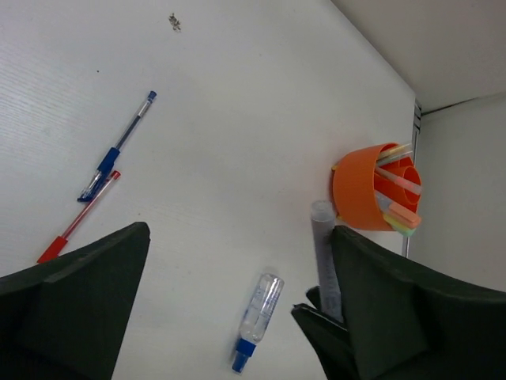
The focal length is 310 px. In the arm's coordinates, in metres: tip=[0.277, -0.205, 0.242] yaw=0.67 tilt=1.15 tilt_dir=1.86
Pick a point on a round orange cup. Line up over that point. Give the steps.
Round orange cup: pixel (353, 197)
Going straight down, the gripper lands at: (107, 231)
Gap right in the image ≈ 0.348 m
Gap up in the image ≈ 0.059 m
Image right, in the arm's axes = (cos(yaw), sin(yaw)) = (cos(0.67), sin(0.67)) = (0.784, 0.621)
Image up, in the arm's axes = (-sin(yaw), cos(yaw)) = (-0.621, 0.784)
Move = gap right × image right + gap up × image up = 0.348 × (0.784, 0.621) + 0.059 × (-0.621, 0.784) = (0.236, 0.262) m
Goal = tip + move = (0.277, -0.205) + (0.236, 0.262) = (0.513, 0.057) m
Length of the move = √(0.236² + 0.262²) = 0.353 m
Lined up already (within 0.02 m)? 0.353 ≥ 0.02, so no
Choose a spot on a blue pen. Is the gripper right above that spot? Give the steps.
Blue pen: pixel (103, 172)
Going straight down, the gripper lands at: (107, 231)
Gap right in the image ≈ -0.011 m
Gap up in the image ≈ 0.061 m
Image right, in the arm's axes = (cos(yaw), sin(yaw)) = (cos(0.67), sin(0.67)) = (0.784, 0.621)
Image up, in the arm's axes = (-sin(yaw), cos(yaw)) = (-0.621, 0.784)
Move = gap right × image right + gap up × image up = -0.011 × (0.784, 0.621) + 0.061 × (-0.621, 0.784) = (-0.047, 0.041) m
Goal = tip + move = (0.277, -0.205) + (-0.047, 0.041) = (0.230, -0.164) m
Length of the move = √((-0.047)² + 0.041²) = 0.062 m
Lined up (within 0.02 m)? 0.062 ≥ 0.02, so no
